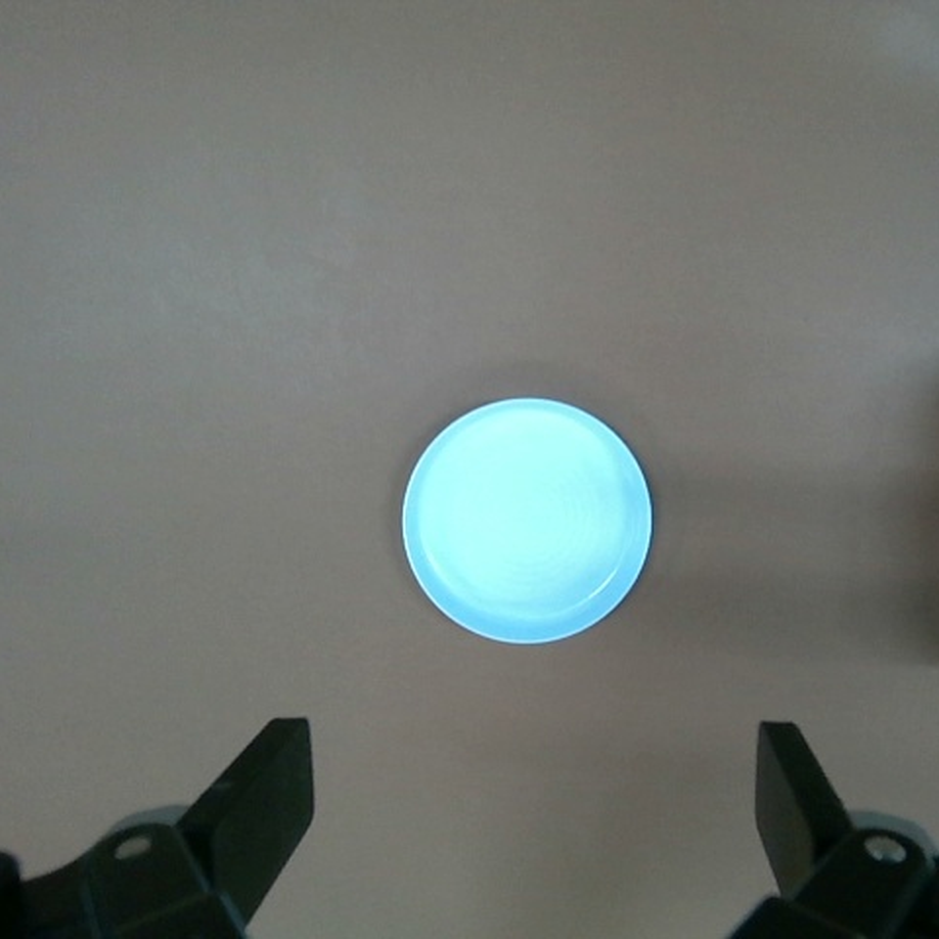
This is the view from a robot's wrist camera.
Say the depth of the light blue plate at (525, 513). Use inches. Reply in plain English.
Seen from the camera, the light blue plate at (525, 513) lies at a depth of 22.9 in.
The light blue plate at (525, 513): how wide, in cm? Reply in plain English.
The physical width of the light blue plate at (525, 513) comes out to 18.5 cm.
